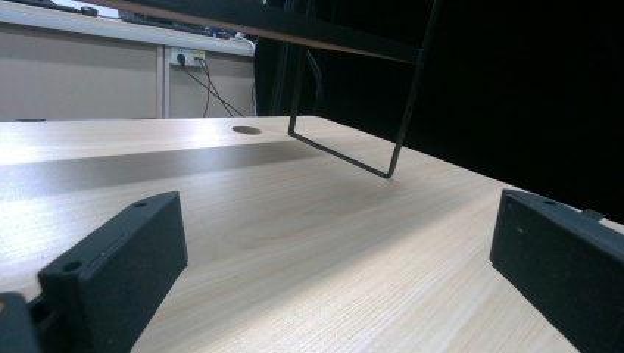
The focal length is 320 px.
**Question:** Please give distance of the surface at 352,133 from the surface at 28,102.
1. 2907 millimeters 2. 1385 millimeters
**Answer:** 2. 1385 millimeters

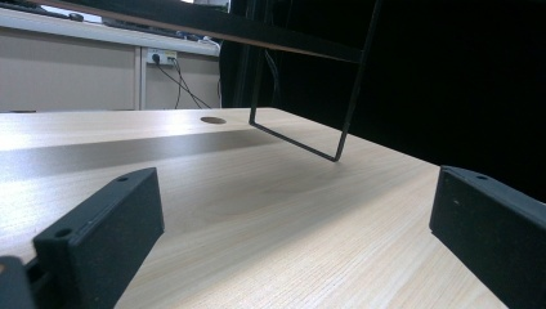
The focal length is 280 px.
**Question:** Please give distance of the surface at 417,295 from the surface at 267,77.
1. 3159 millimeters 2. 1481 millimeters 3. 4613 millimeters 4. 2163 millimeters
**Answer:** 2. 1481 millimeters

